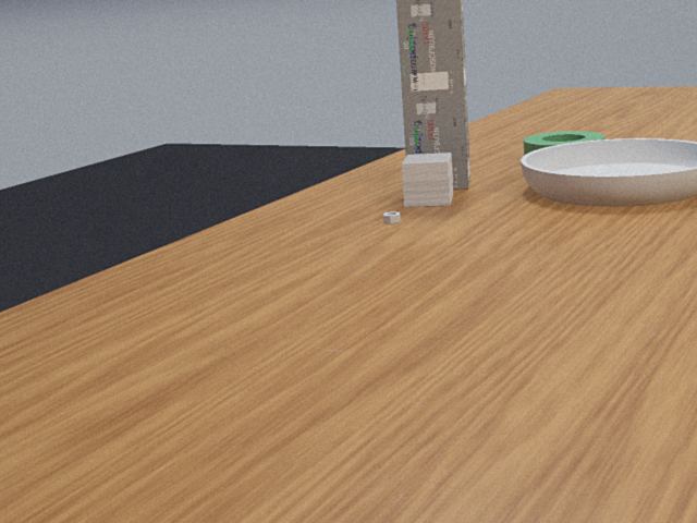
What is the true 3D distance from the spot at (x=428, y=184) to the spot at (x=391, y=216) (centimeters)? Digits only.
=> 4.7
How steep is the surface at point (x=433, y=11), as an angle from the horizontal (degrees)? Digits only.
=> 90
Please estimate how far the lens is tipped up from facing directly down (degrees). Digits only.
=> 74
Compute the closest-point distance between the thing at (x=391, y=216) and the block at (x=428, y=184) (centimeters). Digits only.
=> 3.1
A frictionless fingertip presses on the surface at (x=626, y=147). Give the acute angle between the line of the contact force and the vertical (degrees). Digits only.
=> 81
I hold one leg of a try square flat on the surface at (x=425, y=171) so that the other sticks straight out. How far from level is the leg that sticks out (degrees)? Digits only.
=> 0
